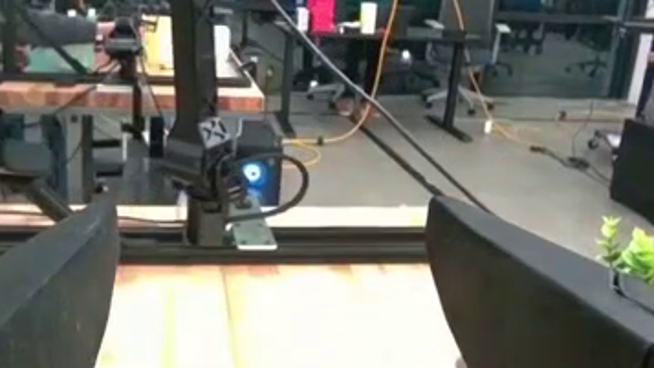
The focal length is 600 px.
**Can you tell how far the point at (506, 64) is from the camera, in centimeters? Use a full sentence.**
Along the camera's viewing axis, the point at (506, 64) is 512.1 centimeters out.

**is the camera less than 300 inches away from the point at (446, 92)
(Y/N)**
Y

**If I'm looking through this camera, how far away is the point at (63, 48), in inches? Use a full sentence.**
The distance from the camera to the point at (63, 48) is 69.0 inches.

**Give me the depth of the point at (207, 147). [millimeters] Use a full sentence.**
Measured from the camera, the point at (207, 147) is 675 millimeters away.

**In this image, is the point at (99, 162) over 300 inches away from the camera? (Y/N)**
N

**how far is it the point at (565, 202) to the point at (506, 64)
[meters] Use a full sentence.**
The real-world distance between the point at (565, 202) and the point at (506, 64) is approximately 1.963 meters.

